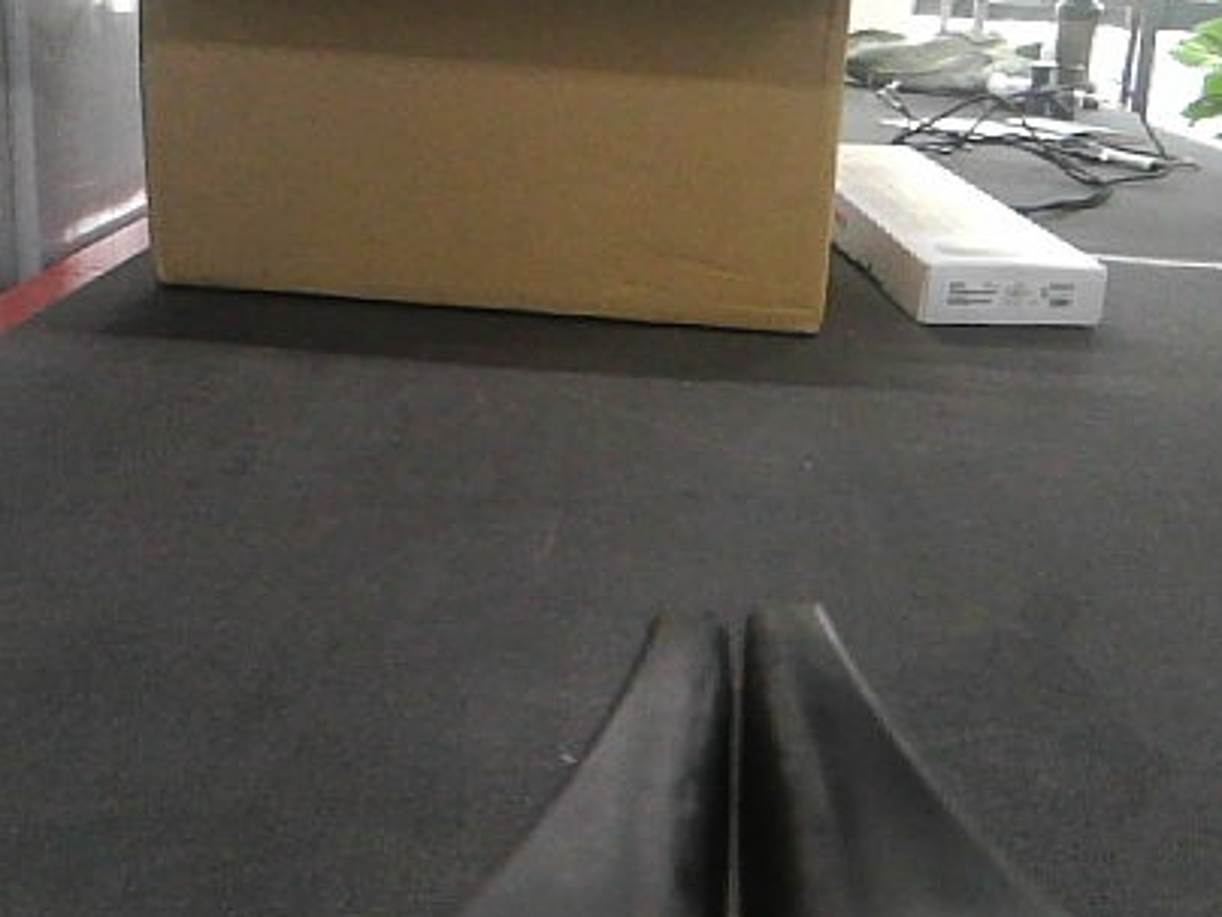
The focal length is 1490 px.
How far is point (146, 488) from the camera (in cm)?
66.8
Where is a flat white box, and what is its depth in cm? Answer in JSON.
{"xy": [969, 243], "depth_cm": 111.8}
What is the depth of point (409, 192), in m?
0.98
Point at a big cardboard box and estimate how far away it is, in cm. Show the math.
Position in the image: (485, 116)
Opposite edges: (142, 95), (832, 151)
Apparent span = sqrt((832 - 142)^2 + (151 - 95)^2) = 692 px
Actual span ≈ 44.3 cm
Depth = focal length * actual span / apparent span = 1490 * 44.3 / 692 = 95.4 cm
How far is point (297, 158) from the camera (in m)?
0.97
